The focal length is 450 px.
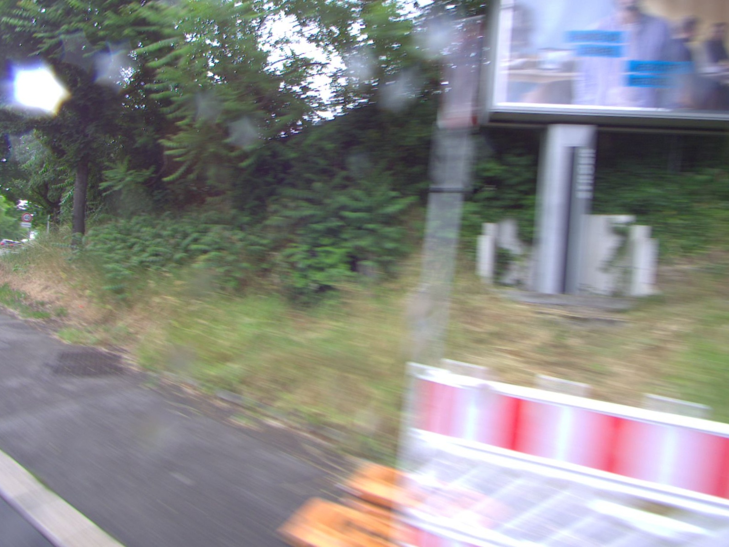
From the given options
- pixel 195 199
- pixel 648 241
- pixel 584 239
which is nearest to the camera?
pixel 648 241

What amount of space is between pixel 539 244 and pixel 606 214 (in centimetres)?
117

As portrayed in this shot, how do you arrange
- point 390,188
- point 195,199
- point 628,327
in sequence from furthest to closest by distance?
point 195,199 → point 390,188 → point 628,327

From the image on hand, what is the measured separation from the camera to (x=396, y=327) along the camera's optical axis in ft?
15.8

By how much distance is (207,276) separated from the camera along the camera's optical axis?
25.5ft

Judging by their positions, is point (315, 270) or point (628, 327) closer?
point (628, 327)

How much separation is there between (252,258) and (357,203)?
7.40 ft

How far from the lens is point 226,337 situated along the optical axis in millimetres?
5237

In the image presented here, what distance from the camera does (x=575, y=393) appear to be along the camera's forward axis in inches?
178

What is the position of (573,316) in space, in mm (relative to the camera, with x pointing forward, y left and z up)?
(6190, -2790, -558)

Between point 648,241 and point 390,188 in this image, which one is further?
point 390,188

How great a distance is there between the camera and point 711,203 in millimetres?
7211

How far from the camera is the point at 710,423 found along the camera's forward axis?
3.82m

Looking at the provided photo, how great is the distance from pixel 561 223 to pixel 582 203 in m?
0.39

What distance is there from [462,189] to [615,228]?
5.48 meters

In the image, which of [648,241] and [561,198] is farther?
[561,198]

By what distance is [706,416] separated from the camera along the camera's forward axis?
3.94 m

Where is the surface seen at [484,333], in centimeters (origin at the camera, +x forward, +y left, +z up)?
(582, -151, -74)

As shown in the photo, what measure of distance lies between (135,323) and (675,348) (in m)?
7.50

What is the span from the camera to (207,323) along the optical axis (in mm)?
5652

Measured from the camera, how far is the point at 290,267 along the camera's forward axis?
26.3 feet

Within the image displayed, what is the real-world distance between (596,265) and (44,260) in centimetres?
1166

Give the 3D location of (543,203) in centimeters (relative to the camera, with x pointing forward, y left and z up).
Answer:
(718, -277, 103)
